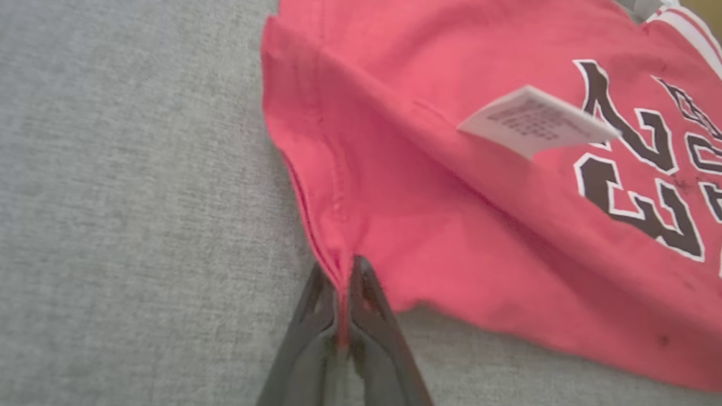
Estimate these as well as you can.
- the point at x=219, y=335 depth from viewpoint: 3 in
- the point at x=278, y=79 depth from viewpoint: 4 in
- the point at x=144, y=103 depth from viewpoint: 4 in
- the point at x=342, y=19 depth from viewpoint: 6 in
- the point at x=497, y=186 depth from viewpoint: 4 in
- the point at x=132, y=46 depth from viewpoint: 4 in
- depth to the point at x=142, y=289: 3 in
